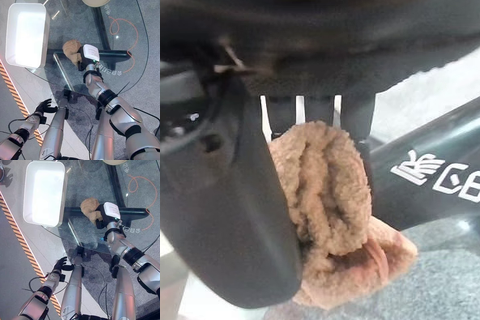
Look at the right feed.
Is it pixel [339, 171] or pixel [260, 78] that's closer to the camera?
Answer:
Closer: pixel [260, 78]
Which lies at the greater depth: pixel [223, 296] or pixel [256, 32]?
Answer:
The farther one is pixel [223, 296].
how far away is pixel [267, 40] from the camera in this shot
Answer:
Around 5.1 centimetres.
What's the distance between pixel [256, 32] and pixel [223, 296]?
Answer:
7.9 centimetres or so.
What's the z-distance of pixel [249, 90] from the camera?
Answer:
It's 6.6 centimetres away.
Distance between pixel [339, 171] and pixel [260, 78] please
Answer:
Just about 4.1 centimetres.
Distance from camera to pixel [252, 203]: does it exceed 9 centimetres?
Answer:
No
